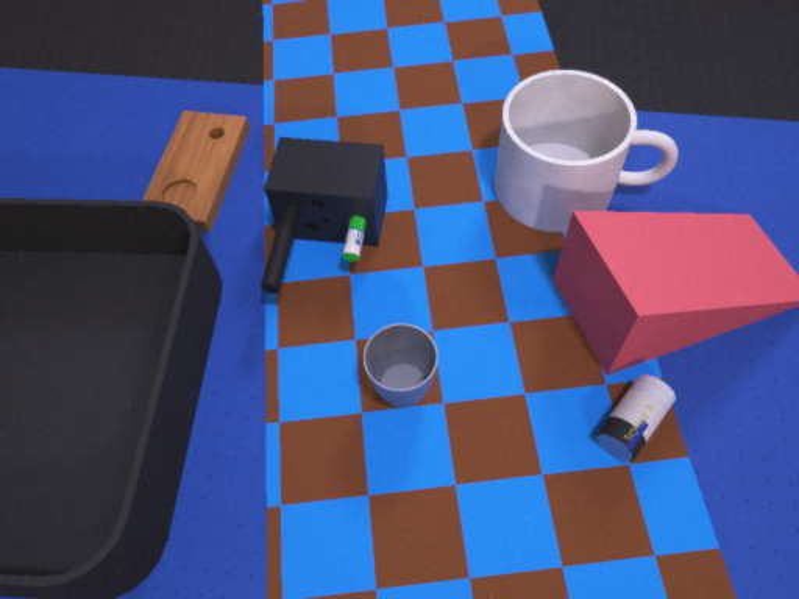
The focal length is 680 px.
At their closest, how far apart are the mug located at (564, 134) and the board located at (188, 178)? 21 centimeters
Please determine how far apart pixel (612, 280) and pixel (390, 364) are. 15 centimeters
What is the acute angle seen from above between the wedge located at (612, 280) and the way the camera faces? 74°
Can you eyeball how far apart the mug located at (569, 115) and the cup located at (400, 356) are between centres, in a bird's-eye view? 21 centimeters
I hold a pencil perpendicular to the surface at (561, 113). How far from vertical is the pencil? 90°
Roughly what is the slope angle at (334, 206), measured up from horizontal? 90°
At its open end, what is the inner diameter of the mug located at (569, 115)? 8 centimeters
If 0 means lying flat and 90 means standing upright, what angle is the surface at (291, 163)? 0°
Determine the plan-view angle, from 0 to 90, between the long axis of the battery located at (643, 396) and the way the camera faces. 44°
